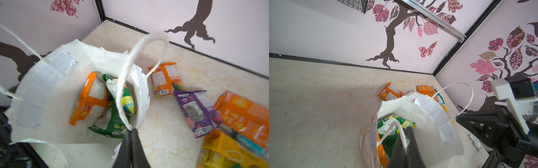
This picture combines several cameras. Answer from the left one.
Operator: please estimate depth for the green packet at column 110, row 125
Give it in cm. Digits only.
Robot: 31.7
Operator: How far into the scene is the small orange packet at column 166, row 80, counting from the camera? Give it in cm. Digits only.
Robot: 39.2
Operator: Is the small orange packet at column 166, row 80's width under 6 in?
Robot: Yes.
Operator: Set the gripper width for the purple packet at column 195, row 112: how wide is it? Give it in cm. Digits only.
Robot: 11.2
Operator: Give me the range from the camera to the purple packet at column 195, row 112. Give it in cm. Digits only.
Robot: 32.2
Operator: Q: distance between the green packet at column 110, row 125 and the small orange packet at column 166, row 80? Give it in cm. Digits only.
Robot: 26.9
